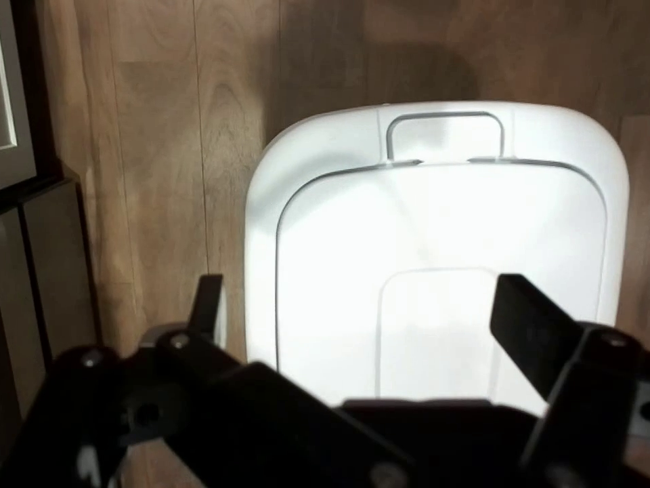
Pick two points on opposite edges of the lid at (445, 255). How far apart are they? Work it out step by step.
True size: about 30.7 cm
Edges: (246, 246), (622, 263)
Size in pixels = sqrt((622 - 246)^2 + (263 - 246)^2) = 376 px
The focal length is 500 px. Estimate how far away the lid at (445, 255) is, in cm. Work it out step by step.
Distance = focal length * true size / size in pixels = 500 * 30.7 / 376 = 40.8 cm
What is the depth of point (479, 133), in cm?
37.6
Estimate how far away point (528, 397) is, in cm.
43.0
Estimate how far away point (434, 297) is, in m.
0.404
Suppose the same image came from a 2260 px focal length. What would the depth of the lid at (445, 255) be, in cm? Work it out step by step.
Distance = focal length * true size / size in pixels = 2260 * 30.7 / 376 = 184.5 cm
